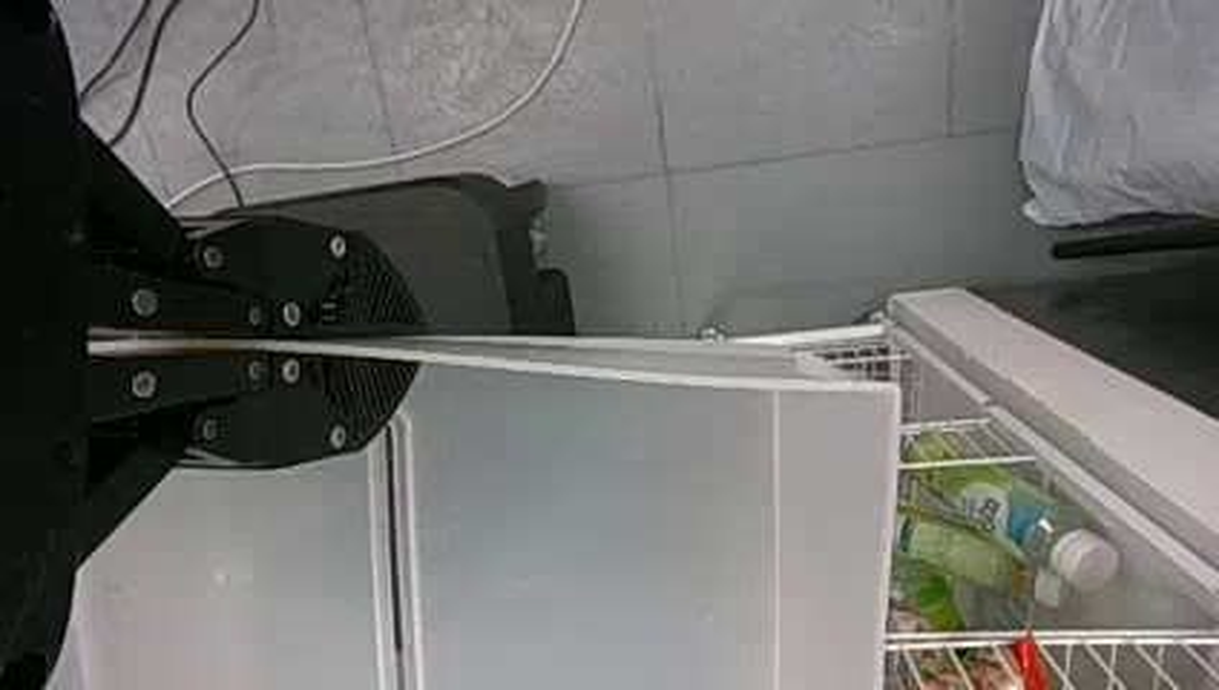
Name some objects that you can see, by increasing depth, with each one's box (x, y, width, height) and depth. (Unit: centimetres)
green plastic bottle: [906, 437, 212, 155]; 46.4 cm
green plastic bottle: [894, 506, 173, 101]; 54.3 cm
white wire shelf: [900, 420, 138, 52]; 57.4 cm
white plastic bag: [1021, 0, 198, 224]; 66.9 cm

